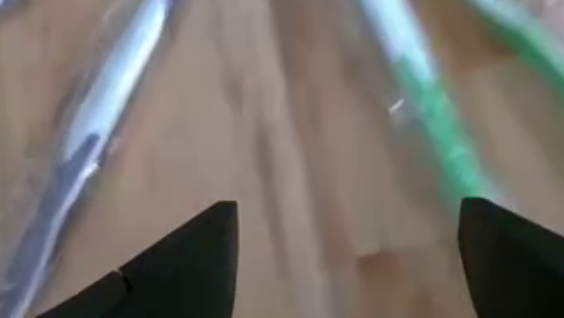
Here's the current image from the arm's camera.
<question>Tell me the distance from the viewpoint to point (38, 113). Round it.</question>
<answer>About 18 cm</answer>
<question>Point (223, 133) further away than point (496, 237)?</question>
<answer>Yes</answer>
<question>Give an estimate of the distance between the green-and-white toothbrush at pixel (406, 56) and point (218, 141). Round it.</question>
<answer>About 6 cm</answer>
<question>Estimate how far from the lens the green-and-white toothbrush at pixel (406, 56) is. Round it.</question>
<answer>About 17 cm</answer>
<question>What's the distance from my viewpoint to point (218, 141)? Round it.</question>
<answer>About 17 cm</answer>
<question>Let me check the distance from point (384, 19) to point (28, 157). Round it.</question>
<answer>About 12 cm</answer>
